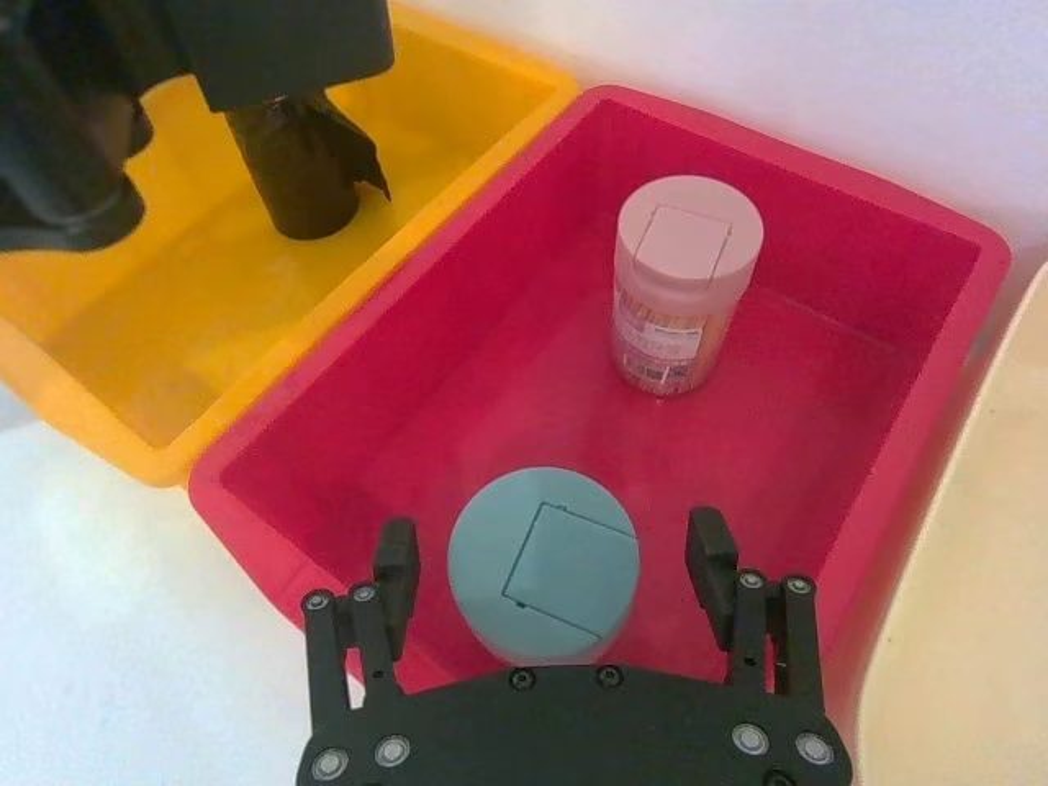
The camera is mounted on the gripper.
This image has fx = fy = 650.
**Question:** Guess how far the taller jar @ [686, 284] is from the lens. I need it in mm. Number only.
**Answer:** 211

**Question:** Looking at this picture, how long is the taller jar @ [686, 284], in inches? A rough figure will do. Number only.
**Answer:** 3

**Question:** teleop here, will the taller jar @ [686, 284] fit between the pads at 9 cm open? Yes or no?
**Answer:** Yes.

